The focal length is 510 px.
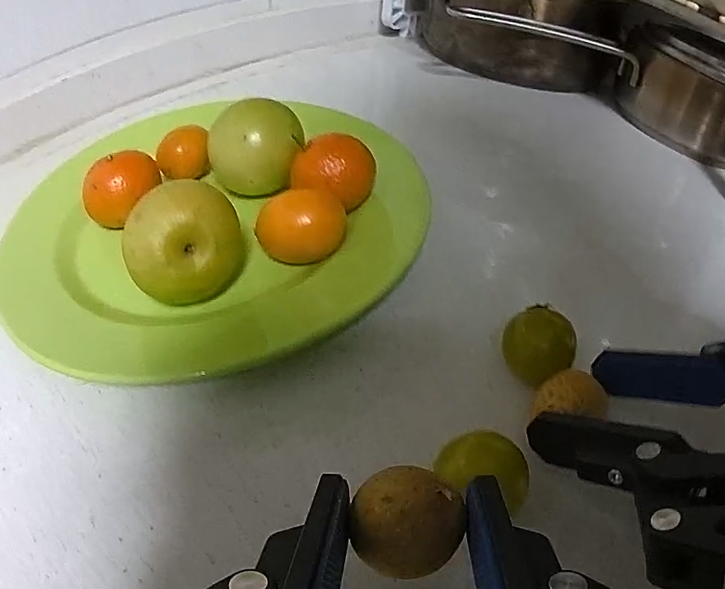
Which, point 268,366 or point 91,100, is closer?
point 268,366

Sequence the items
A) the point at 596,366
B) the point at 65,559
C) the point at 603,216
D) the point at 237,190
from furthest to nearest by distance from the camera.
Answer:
the point at 603,216
the point at 237,190
the point at 596,366
the point at 65,559

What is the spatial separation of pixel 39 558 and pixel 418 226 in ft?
0.657

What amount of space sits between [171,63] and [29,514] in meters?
0.366

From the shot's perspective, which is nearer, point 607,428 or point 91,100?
point 607,428

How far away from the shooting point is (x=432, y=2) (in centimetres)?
41.7

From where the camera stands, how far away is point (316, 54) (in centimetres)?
44.9

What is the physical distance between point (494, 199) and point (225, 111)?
0.153 meters

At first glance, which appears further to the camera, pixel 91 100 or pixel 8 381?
pixel 91 100

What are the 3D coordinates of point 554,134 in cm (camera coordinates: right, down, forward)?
(14.2, -12.5, 35.1)

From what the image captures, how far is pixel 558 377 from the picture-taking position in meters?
0.162

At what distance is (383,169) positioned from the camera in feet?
0.851

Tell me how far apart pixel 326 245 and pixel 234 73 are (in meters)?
0.287

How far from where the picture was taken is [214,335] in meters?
0.179

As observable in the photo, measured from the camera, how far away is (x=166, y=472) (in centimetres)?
15.5

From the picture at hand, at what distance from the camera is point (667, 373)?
15.1 centimetres

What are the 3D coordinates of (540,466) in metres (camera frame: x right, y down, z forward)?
(0.061, 0.059, 0.160)

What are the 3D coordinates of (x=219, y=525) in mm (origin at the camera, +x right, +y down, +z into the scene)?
(-47, 71, 143)

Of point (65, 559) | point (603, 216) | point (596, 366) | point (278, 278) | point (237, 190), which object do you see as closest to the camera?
point (65, 559)

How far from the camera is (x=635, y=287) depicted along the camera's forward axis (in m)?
0.231

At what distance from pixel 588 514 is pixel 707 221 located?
0.820 feet

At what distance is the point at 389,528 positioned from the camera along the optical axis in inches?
3.95

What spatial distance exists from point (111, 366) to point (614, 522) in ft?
0.603
